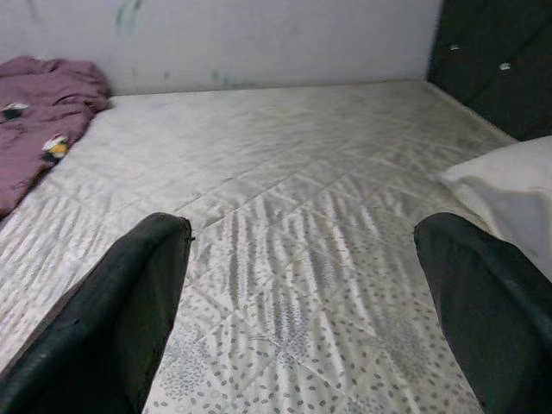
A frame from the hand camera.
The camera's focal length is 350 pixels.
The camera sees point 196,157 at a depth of 925 mm.
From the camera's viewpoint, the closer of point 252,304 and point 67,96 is point 252,304.
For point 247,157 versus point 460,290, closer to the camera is point 460,290.
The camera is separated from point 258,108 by 1193 mm.
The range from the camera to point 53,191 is 807 mm.
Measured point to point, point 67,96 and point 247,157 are 679 mm apart.
